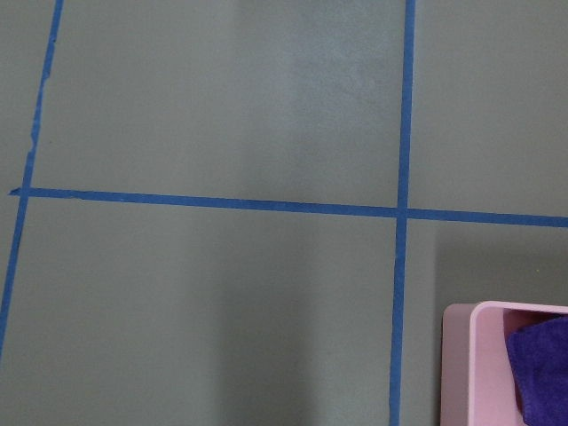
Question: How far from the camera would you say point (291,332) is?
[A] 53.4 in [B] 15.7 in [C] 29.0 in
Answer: [B] 15.7 in

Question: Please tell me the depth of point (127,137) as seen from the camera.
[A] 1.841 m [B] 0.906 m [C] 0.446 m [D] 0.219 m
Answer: [C] 0.446 m

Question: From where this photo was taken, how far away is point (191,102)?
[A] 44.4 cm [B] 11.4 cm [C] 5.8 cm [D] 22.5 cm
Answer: [A] 44.4 cm

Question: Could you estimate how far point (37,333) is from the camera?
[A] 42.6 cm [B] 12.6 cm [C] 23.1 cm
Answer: [A] 42.6 cm

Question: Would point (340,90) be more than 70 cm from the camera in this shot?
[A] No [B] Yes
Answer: [A] No

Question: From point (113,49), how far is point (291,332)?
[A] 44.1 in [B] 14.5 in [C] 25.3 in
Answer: [B] 14.5 in

